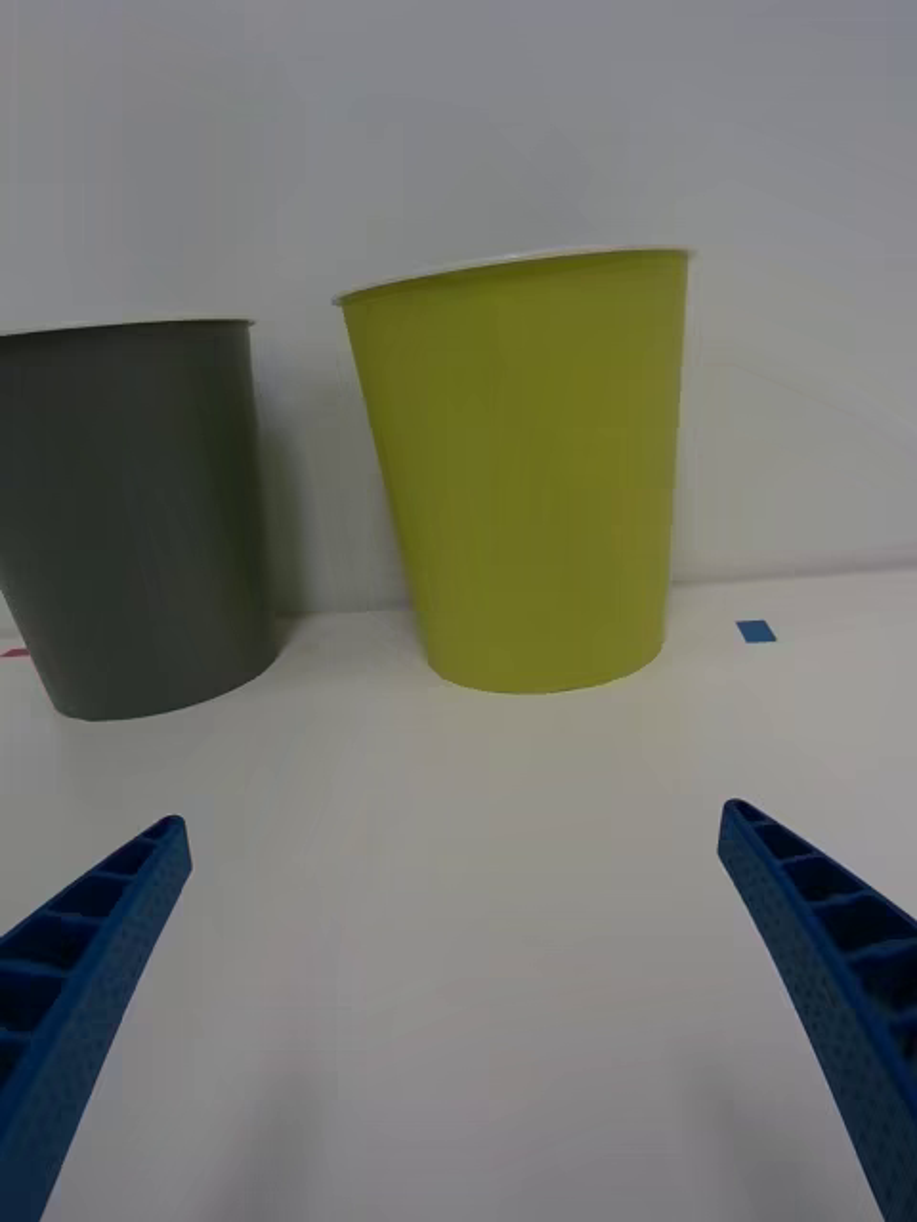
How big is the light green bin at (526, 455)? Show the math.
True span: about 22.8 cm
Opposite edges: (511, 260), (581, 684)
Span in the image = sqrt((581 - 511)^2 + (684 - 260)^2) = 430 px
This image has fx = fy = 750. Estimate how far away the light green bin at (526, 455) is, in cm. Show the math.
Depth = focal length * true span / span in the image = 750 * 22.8 / 430 = 39.8 cm
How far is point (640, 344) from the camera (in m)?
0.377
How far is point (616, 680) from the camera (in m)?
0.442
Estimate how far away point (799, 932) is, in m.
0.112
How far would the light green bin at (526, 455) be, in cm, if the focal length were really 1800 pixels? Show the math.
Depth = focal length * true span / span in the image = 1800 * 22.8 / 430 = 95.4 cm
